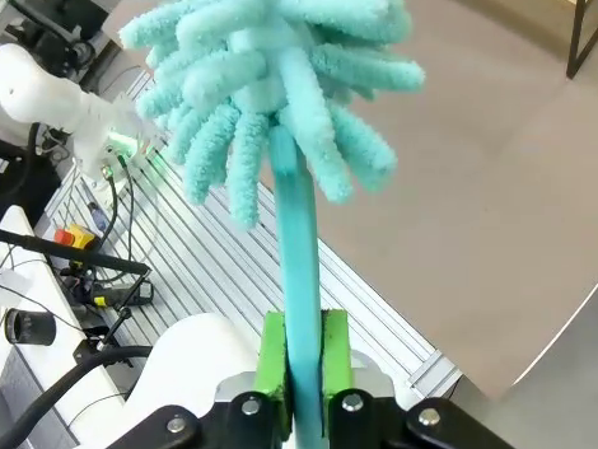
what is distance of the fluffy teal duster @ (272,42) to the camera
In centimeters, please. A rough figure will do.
approximately 9 centimeters
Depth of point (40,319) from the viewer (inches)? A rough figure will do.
approximately 36 inches
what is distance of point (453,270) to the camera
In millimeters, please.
approximately 584 millimeters
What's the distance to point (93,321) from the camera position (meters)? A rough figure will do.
approximately 0.96 meters
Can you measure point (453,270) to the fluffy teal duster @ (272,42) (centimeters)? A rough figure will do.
approximately 54 centimeters
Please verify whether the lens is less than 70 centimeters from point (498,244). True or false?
true
